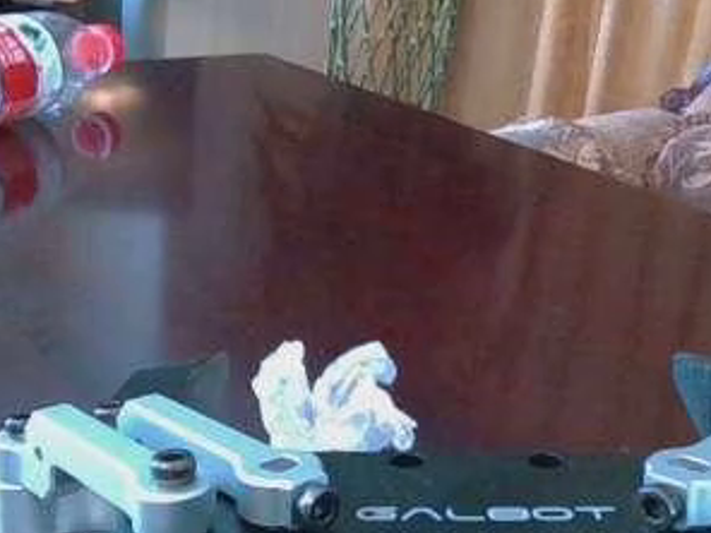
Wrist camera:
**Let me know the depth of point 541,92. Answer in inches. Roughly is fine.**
~104 inches.

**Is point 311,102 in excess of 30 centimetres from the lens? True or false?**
True.

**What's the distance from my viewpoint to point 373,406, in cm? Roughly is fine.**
~28 centimetres.

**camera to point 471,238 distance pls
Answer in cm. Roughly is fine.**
~47 centimetres.

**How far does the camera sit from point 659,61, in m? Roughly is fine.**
~2.39 metres.

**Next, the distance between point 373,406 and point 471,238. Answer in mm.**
~203 millimetres.

